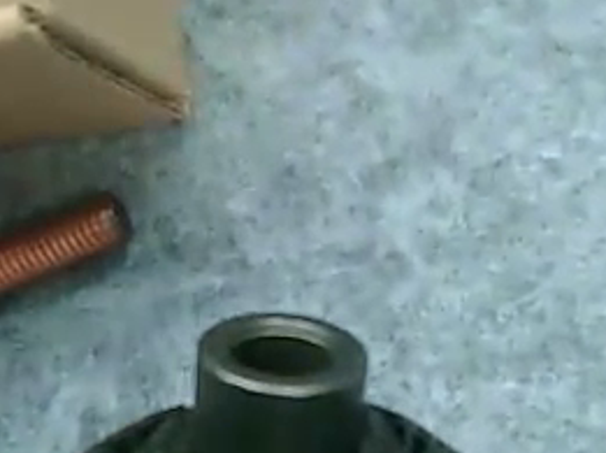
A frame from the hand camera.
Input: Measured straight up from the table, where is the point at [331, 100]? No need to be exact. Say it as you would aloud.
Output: Zero centimetres.
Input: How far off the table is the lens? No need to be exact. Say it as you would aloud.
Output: Sixteen centimetres.
